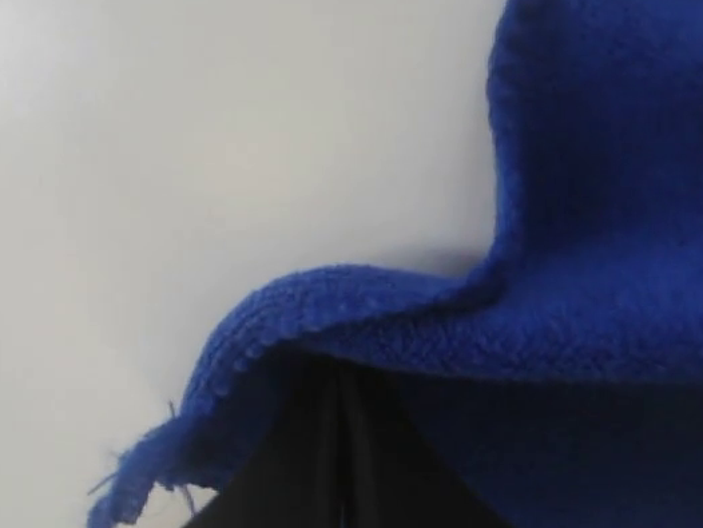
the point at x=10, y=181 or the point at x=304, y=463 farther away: point at x=10, y=181
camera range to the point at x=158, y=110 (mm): 119
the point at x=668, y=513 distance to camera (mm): 121
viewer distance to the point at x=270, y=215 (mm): 122
